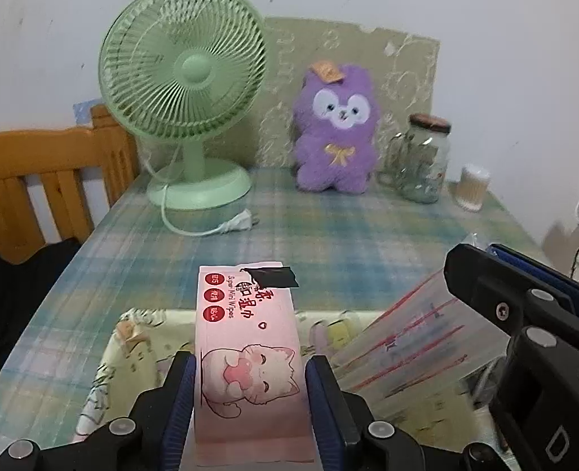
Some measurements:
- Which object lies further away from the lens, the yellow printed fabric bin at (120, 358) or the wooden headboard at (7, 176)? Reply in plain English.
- Given the yellow printed fabric bin at (120, 358) and the wooden headboard at (7, 176), the farther one from the lens is the wooden headboard.
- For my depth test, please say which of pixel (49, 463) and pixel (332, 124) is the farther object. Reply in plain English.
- Seen from the camera, of pixel (49, 463) and pixel (332, 124) the further one is pixel (332, 124).
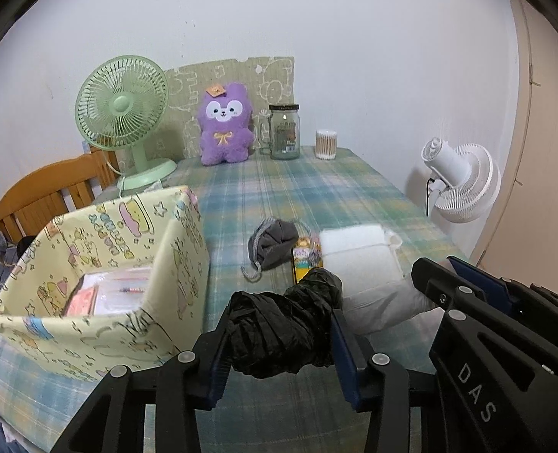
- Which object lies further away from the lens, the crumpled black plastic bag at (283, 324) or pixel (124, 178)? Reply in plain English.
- Given the crumpled black plastic bag at (283, 324) and pixel (124, 178), the farther one from the lens is pixel (124, 178).
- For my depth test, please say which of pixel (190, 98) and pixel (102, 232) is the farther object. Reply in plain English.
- Seen from the camera, of pixel (190, 98) and pixel (102, 232) the further one is pixel (190, 98).
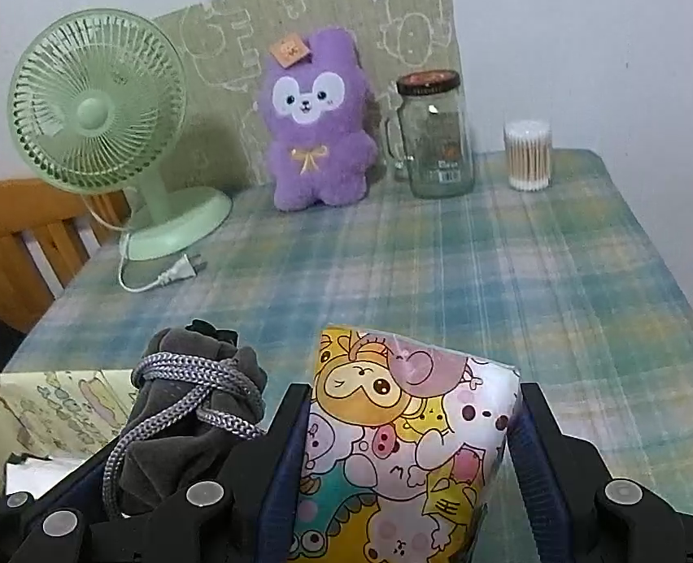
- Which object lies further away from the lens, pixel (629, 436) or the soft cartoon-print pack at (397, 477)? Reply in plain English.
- Given pixel (629, 436) and the soft cartoon-print pack at (397, 477), the farther one from the lens is pixel (629, 436).
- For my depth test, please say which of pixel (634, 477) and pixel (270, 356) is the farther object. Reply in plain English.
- Seen from the camera, of pixel (634, 477) and pixel (270, 356) the further one is pixel (270, 356).
